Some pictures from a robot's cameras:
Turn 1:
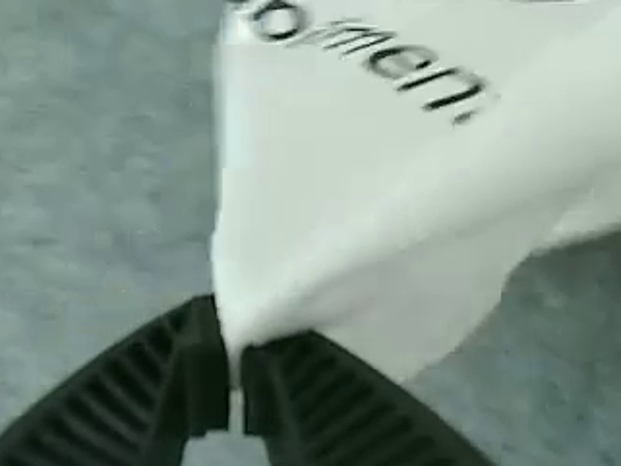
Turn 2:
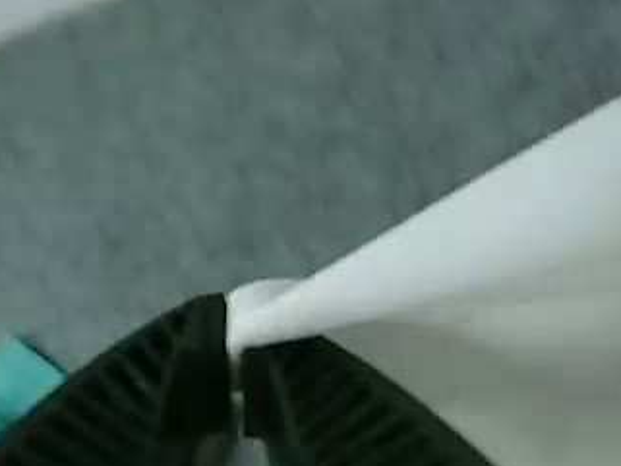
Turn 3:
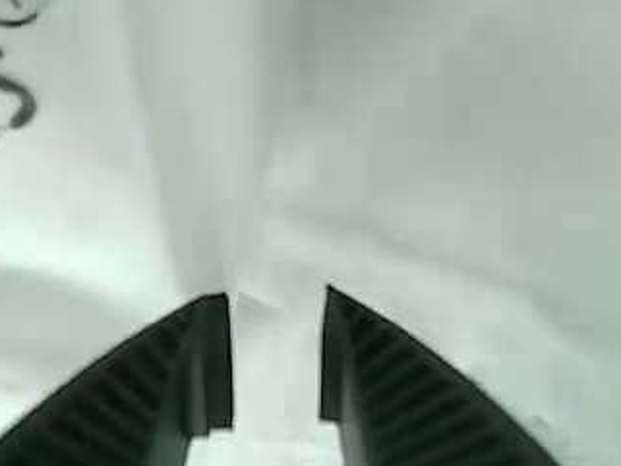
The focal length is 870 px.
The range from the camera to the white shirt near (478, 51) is 0.150m.
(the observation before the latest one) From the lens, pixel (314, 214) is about 0.432m away.
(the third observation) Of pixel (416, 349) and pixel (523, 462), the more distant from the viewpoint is pixel (416, 349).
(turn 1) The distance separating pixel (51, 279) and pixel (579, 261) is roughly 0.159m.
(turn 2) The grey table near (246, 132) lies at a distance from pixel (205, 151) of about 0.025m.
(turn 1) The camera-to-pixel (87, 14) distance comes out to 0.269m.
